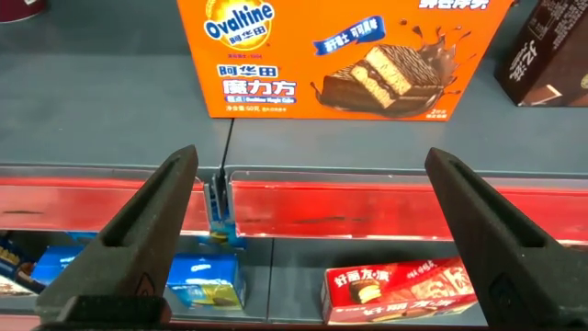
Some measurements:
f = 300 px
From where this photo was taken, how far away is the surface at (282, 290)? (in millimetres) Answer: 540 millimetres
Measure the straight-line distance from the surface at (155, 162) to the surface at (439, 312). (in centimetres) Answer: 48.3 centimetres
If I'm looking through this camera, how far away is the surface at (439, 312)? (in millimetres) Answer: 471 millimetres
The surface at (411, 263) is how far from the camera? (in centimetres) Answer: 45.6 centimetres
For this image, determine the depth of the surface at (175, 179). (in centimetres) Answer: 10.0 centimetres
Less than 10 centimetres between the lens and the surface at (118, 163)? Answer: no
